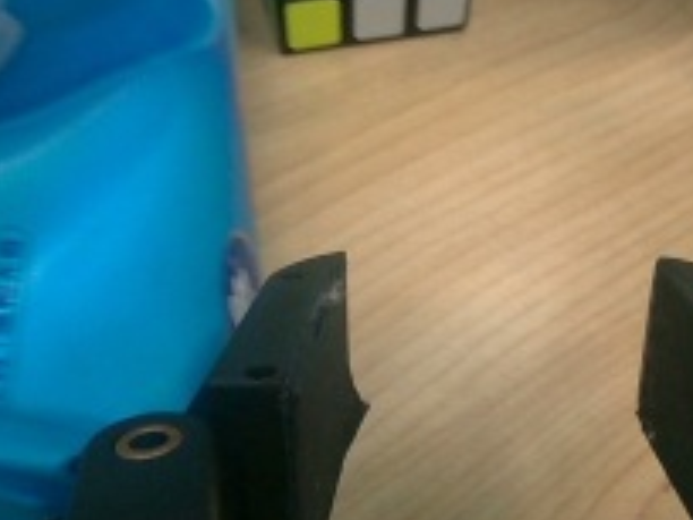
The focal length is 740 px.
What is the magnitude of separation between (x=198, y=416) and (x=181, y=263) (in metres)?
0.038

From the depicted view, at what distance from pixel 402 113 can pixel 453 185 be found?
0.093 ft

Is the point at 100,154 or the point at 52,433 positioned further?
the point at 100,154

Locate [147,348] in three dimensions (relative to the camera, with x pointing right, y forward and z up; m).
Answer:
(-0.026, 0.100, -0.012)

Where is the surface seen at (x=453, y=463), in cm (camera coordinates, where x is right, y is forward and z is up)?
(2.1, 14.0, -4.0)

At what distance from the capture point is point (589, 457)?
0.140 meters

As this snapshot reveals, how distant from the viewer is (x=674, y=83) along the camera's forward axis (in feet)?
0.681

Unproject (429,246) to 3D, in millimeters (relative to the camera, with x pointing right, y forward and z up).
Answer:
(20, 172, 3)

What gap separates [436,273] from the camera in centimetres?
16.7

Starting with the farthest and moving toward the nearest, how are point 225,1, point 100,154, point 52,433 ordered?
point 225,1 > point 100,154 > point 52,433

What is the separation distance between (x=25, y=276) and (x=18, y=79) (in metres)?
0.036

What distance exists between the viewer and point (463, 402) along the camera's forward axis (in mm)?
148

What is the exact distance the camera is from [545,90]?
0.674ft

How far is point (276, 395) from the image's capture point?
0.241 ft

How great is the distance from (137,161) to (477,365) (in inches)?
3.10

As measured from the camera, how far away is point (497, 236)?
0.173 meters

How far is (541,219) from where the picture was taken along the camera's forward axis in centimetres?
17.7

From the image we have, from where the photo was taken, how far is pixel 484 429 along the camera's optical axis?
0.144 m

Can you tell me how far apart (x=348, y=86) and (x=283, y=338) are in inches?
5.32

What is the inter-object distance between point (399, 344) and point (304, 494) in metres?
0.080

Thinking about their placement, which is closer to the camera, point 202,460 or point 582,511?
point 202,460

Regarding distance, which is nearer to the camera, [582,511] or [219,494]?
[219,494]

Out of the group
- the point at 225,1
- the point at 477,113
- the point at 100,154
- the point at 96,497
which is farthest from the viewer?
the point at 477,113
